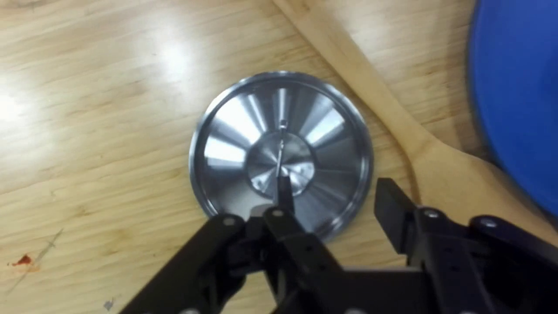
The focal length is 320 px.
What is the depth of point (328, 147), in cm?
20.8
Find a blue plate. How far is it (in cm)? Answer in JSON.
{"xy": [512, 70], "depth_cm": 20.5}
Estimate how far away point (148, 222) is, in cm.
22.2
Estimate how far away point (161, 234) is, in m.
0.223
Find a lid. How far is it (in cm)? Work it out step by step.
Location: (280, 106)
Edges: (195, 131), (371, 168)
Size in pixels = sqrt((371 - 195)**2 + (168 - 131)**2) = 180 px
True size ~ 11.8 cm
Distance = focal length * true size / size in pixels = 320 * 11.8 / 180 = 21.0 cm
